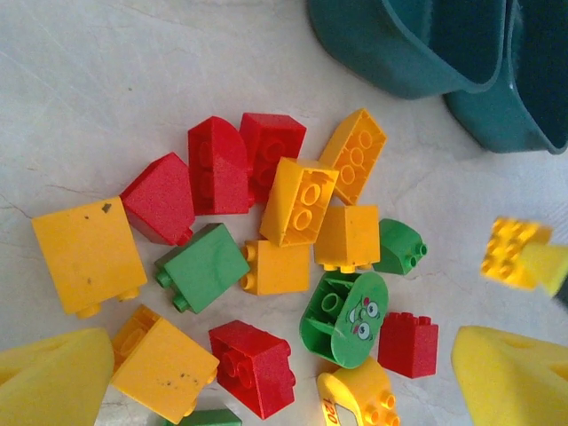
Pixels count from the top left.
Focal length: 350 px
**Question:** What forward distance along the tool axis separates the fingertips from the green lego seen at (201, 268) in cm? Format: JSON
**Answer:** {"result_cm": 8.0}

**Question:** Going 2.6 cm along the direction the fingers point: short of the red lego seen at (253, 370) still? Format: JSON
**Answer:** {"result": true}

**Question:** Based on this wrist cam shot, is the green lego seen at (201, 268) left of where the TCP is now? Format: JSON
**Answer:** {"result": true}

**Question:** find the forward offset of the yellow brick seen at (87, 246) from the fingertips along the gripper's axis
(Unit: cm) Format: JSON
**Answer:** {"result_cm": 4.7}

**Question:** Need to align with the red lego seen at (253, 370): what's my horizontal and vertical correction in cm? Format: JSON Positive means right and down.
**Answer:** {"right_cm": -1.2, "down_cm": 6.1}

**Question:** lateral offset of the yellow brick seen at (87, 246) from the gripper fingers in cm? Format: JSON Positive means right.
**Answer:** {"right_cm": -7.5}

